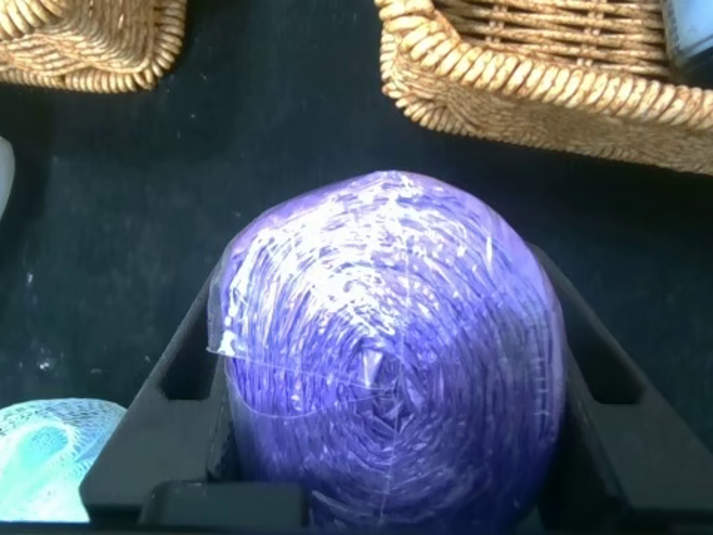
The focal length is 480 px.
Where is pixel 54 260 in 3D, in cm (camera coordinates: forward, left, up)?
(18.9, 12.1, 0.3)

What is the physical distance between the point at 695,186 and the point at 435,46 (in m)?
0.120

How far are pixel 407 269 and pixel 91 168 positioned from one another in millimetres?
155

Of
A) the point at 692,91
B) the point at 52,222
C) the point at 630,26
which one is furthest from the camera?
the point at 52,222

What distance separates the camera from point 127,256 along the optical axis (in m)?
0.186

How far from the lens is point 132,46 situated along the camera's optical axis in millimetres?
155

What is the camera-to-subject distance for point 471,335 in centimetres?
8.2

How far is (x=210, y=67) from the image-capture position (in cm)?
17.4

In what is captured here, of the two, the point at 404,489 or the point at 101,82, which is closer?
the point at 404,489

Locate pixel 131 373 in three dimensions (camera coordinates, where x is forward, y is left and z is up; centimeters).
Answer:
(19.3, 9.1, -4.3)

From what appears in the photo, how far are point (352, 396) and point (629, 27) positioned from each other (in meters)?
0.158

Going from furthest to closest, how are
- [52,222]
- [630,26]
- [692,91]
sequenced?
[52,222], [630,26], [692,91]

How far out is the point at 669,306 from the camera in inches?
6.89

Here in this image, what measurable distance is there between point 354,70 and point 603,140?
8.5cm

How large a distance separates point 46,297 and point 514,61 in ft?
0.624

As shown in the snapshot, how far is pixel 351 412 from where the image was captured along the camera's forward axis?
0.263ft

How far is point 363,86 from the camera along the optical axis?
0.563 feet

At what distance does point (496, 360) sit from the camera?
83mm

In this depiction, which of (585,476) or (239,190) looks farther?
(239,190)

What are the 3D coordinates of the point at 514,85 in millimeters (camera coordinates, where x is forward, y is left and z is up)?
(108, -35, 40)

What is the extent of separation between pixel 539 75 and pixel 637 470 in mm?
80

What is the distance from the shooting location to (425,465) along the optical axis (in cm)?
8.1

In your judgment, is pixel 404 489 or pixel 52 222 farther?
pixel 52 222
